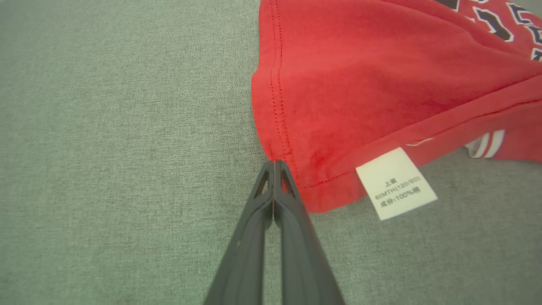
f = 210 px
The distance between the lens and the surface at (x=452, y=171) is 5 inches.
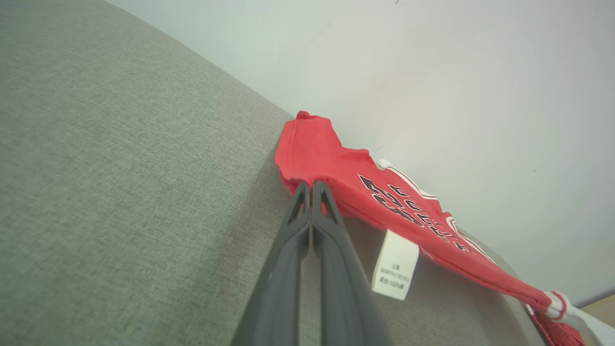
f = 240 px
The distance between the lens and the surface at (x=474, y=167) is 24 inches.
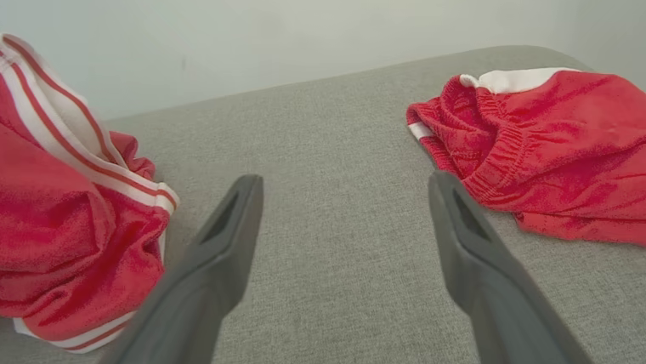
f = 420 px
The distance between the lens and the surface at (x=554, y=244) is 9 inches.
